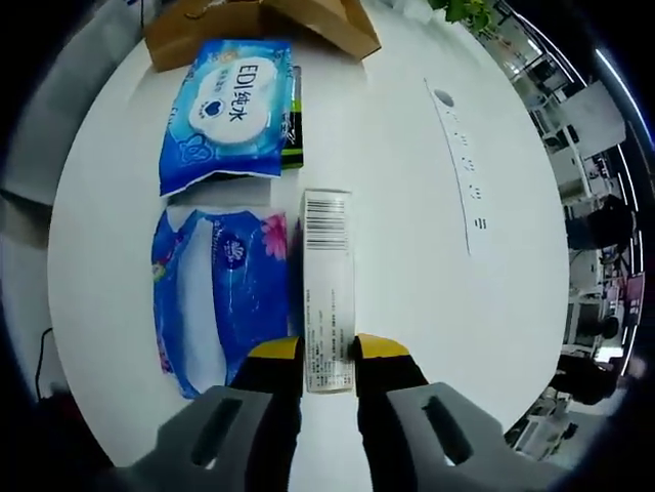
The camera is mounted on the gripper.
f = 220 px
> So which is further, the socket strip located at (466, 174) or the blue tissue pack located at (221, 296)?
The socket strip, it's more distant.
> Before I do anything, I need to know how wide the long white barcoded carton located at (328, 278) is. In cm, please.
Just about 2.7cm.
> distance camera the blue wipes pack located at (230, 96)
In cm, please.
The depth is 14.0cm.
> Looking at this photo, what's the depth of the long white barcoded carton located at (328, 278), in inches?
The camera is 4.4in from the long white barcoded carton located at (328, 278).
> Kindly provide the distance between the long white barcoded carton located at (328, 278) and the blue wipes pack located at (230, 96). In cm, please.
About 16.8cm, straight-line.
